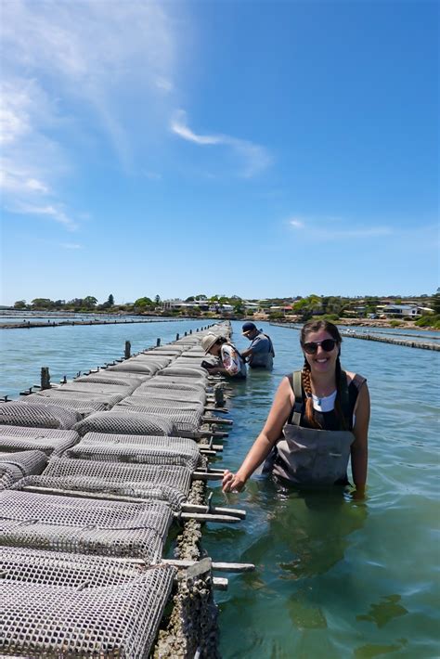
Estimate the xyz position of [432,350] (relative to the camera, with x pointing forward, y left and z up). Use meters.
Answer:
(43.00, -19.69, -1.94)

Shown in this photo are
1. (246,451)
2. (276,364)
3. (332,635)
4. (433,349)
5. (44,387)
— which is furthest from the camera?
(433,349)

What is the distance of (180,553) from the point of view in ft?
12.9

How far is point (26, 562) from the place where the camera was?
3.10 m

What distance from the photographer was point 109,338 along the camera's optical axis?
172ft

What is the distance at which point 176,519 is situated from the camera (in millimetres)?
4477

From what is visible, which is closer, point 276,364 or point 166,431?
point 166,431

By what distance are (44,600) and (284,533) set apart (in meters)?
2.81

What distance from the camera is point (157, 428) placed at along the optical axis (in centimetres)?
660

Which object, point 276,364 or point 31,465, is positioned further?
point 276,364

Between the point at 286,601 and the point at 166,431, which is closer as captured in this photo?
the point at 286,601

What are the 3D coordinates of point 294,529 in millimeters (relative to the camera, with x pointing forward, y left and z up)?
(4836, -780, -2088)

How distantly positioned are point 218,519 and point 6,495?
6.47ft

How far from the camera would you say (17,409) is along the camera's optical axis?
6.89 meters

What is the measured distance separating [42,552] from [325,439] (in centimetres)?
248

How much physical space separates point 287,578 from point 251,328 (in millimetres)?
11706

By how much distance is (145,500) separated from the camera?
4.41m

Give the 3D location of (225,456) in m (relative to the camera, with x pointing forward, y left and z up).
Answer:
(8.04, -0.09, -2.20)

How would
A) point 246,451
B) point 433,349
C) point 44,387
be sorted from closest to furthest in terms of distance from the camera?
point 246,451 → point 44,387 → point 433,349

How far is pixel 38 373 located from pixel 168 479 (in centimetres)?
1867

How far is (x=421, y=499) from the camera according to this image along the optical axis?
6.30 meters

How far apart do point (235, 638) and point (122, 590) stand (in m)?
1.14

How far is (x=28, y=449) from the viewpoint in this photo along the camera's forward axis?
5.54m
